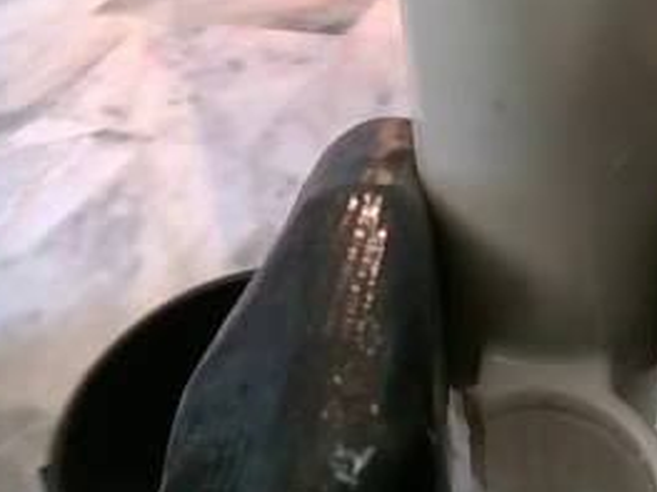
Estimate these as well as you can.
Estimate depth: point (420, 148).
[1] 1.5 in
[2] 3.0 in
2
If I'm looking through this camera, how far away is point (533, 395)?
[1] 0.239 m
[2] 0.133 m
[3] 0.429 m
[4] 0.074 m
4
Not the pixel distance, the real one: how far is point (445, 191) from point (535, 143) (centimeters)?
0.9 cm
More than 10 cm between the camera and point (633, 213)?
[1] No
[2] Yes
1
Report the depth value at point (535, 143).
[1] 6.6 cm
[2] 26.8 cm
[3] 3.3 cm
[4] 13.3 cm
1
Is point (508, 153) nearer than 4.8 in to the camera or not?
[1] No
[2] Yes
2
